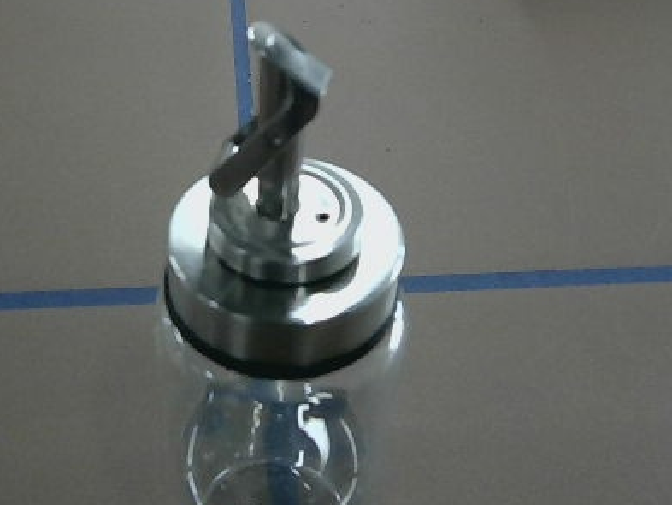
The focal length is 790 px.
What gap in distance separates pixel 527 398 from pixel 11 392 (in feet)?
0.71

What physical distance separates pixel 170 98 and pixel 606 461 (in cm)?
30.6

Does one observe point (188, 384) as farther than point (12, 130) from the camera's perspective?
No

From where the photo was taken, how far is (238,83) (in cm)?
48.6

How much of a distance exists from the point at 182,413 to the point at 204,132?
28.8 centimetres

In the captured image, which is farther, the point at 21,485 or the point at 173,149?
the point at 173,149

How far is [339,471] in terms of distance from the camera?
0.20m

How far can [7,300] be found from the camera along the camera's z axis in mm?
355

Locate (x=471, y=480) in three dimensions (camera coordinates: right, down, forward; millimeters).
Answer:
(53, 89, 322)

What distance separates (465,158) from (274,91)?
1.083 ft

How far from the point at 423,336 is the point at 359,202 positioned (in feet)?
0.68

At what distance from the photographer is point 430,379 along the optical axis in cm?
35.2

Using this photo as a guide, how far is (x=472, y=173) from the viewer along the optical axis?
0.45 m

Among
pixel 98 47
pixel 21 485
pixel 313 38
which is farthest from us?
pixel 313 38

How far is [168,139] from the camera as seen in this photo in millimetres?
442

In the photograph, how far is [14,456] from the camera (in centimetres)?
30.6

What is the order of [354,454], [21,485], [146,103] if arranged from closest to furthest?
1. [354,454]
2. [21,485]
3. [146,103]

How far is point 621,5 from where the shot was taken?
60.1 cm

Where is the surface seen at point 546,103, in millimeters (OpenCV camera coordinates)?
(133, -95, 503)

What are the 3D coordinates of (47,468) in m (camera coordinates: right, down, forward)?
(-0.111, 0.083, 0.304)

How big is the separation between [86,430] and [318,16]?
13.59 inches

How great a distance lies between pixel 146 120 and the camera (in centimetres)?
45.2

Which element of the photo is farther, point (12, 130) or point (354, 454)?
point (12, 130)
